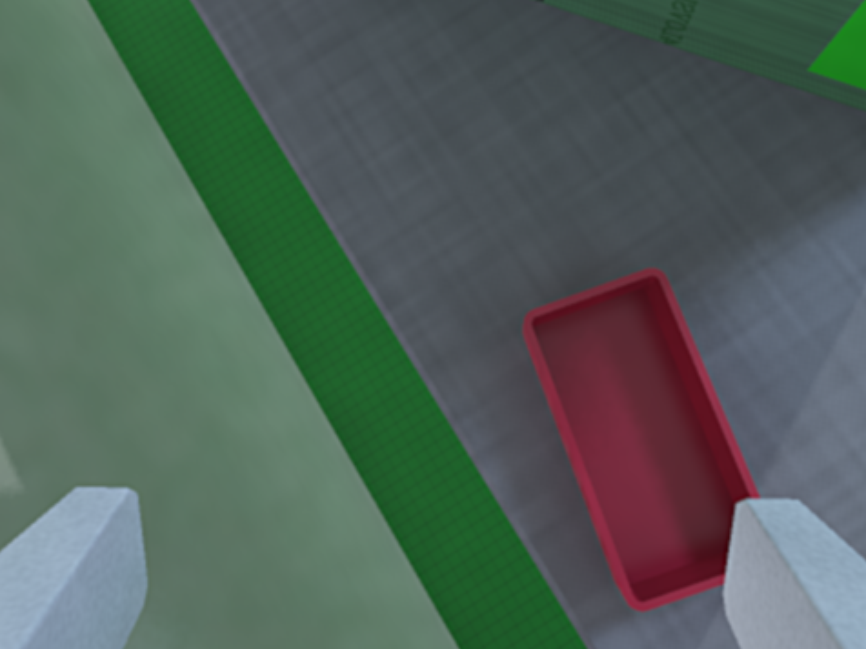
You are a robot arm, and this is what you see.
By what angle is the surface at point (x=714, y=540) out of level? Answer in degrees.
Around 0 degrees.
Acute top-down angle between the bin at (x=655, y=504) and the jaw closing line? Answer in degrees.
Around 70 degrees.
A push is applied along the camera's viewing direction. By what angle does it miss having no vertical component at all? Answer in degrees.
Around 81 degrees.
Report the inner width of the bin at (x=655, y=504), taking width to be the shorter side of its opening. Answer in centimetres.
Around 3.3 centimetres.
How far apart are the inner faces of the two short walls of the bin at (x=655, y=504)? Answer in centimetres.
Around 6.9 centimetres.
